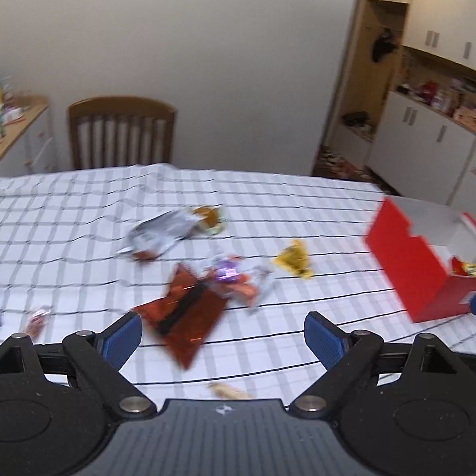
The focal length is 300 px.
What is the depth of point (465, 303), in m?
0.382
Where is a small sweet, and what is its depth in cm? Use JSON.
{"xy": [294, 258], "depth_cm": 44.4}
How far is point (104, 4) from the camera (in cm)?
77.0
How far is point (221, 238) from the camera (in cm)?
48.4
